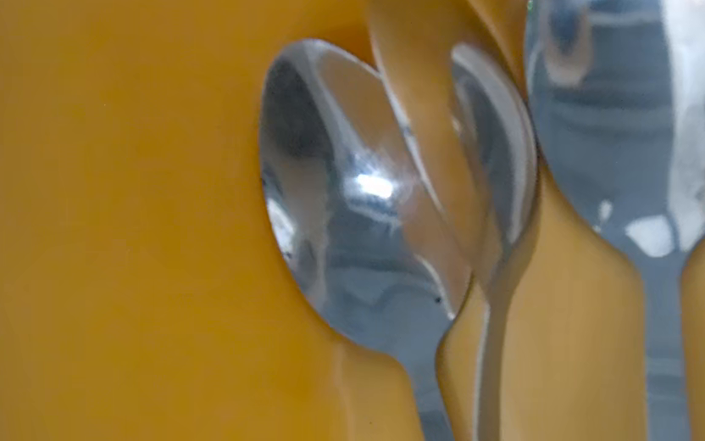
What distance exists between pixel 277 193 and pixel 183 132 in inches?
0.65

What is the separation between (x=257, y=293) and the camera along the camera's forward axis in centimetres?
10.9

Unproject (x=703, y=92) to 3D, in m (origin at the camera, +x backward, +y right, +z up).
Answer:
(-0.073, 0.048, 0.017)

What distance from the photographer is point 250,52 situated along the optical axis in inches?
4.03

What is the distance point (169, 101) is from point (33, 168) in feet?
0.066

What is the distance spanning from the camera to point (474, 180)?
0.294ft

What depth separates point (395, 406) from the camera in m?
0.114

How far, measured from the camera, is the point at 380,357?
0.382 feet

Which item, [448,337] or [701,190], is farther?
[448,337]

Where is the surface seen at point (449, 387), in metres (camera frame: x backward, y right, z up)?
(-0.103, 0.018, -0.029)

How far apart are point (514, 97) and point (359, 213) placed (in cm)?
3.1

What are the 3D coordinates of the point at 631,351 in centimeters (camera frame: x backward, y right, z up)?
(-8.5, 4.6, -2.0)

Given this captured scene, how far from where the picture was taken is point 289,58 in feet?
0.335

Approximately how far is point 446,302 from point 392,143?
2.5cm

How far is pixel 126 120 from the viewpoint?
9.6 cm

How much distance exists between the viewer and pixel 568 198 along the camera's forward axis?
0.086 m

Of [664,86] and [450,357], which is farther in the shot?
[450,357]

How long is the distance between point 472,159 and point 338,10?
31 millimetres

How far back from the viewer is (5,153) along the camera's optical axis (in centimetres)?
8.8

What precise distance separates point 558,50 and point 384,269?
0.139 ft

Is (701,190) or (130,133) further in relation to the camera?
(130,133)
